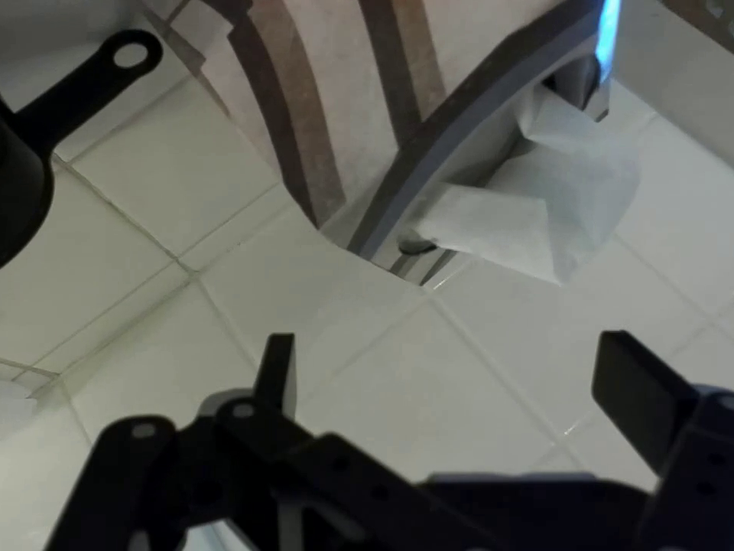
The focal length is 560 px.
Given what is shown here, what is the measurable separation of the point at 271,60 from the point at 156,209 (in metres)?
0.16

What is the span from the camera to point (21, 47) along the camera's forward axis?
199 mm

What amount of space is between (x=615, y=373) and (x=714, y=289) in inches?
9.28

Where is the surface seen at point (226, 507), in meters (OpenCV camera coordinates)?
(-0.029, 0.048, 0.114)

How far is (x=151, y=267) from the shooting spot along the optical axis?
345 mm

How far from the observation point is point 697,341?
33.2 centimetres

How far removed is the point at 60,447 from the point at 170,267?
135 millimetres

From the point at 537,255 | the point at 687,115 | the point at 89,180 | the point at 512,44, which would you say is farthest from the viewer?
the point at 687,115

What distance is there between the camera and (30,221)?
17.4 centimetres

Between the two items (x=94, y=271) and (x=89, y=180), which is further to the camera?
(x=94, y=271)

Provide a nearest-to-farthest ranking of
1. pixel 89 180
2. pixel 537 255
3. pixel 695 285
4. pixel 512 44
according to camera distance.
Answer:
pixel 512 44 → pixel 537 255 → pixel 89 180 → pixel 695 285

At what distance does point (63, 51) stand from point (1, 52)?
0.02 m

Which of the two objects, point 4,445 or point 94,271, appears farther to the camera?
point 4,445

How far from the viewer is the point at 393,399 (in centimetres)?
33.9

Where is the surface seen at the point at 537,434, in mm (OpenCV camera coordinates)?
(97, 91, 325)

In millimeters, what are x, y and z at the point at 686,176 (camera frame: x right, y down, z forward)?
(203, -63, 367)

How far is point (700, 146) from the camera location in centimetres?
37.3

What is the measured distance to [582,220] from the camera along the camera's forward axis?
19.2 cm

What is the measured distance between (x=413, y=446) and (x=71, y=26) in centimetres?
26.7

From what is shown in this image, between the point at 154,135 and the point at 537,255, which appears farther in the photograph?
the point at 154,135

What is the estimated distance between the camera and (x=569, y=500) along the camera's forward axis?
0.09 m

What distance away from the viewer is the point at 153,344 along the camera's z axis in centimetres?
36.6
